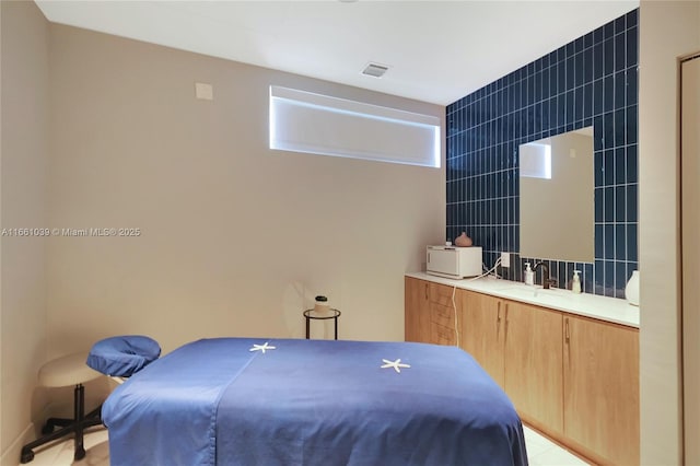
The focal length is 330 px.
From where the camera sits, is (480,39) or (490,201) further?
(490,201)

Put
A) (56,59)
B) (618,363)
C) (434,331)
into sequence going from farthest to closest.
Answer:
(434,331) → (56,59) → (618,363)

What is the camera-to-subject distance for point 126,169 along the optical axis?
2383mm

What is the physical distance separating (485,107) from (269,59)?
78.2 inches

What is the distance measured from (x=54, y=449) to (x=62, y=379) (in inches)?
19.1

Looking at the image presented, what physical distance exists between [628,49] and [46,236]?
3912 mm

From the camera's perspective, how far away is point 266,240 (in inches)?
110

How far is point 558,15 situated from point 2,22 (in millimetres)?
3153

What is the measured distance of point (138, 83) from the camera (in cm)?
241

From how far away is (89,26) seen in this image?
225 centimetres

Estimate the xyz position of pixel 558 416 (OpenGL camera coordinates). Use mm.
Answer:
(1271, -1117, -2029)

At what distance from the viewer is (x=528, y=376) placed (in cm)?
220

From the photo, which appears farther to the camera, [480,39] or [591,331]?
[480,39]

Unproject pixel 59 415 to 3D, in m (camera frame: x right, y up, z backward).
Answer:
(-1.95, -1.22, -2.23)

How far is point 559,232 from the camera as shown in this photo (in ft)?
8.32

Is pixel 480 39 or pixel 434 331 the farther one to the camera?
pixel 434 331

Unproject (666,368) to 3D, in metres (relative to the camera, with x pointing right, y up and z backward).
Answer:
(1.13, -0.48, -1.18)

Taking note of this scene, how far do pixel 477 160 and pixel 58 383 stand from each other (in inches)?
140

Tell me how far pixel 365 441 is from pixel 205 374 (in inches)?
31.1

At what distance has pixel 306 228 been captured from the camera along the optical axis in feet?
9.69

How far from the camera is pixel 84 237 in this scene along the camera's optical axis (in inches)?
89.9

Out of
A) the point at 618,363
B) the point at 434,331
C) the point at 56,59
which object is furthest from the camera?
the point at 434,331

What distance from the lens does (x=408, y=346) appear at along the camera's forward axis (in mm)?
1937
